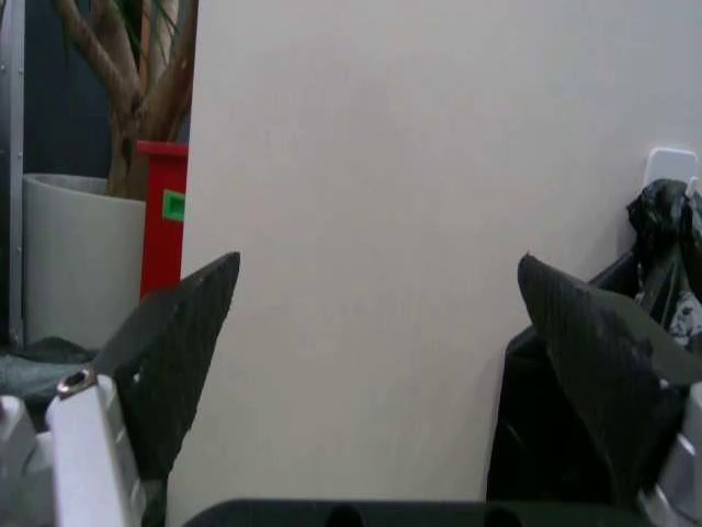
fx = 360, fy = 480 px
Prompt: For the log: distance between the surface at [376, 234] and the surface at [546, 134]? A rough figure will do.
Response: 227mm.

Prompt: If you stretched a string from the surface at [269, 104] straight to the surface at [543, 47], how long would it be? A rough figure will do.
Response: 348mm.

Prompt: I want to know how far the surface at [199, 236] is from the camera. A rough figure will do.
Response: 508mm.

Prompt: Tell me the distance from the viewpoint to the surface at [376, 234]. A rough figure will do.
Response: 474mm.

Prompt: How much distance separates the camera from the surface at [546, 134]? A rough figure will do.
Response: 437mm.

